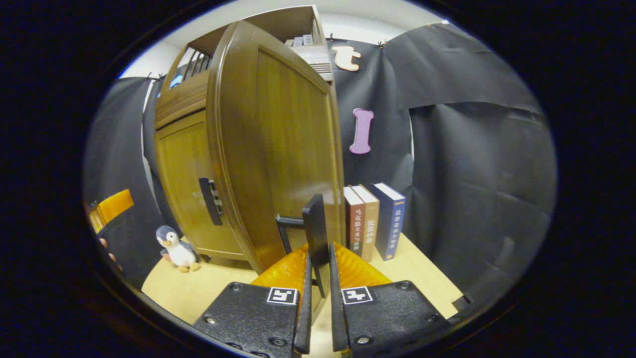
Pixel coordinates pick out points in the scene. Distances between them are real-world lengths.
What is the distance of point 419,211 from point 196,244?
1323 millimetres

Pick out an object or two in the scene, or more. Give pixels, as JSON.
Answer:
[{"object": "penguin toy", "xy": [173, 248]}, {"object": "wooden table", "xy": [198, 291]}]

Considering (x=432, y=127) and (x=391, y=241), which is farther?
(x=432, y=127)

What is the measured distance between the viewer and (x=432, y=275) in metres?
0.335

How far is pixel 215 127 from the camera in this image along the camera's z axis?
0.271 ft

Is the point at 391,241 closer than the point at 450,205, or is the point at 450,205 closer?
the point at 391,241

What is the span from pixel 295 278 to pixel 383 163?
1.089 m

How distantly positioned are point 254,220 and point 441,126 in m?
0.926

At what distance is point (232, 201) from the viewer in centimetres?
10.2

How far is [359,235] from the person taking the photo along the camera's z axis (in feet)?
1.498

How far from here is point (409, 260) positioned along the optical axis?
450 millimetres

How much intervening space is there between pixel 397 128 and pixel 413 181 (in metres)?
0.462

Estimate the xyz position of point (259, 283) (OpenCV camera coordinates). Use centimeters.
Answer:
(-3.7, 7.0, 7.4)

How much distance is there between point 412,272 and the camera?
0.390 m

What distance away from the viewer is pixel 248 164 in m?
0.114

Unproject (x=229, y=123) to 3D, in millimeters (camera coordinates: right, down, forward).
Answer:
(-63, -47, 91)

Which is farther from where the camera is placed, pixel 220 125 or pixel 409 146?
pixel 409 146

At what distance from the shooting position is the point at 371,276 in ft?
0.262
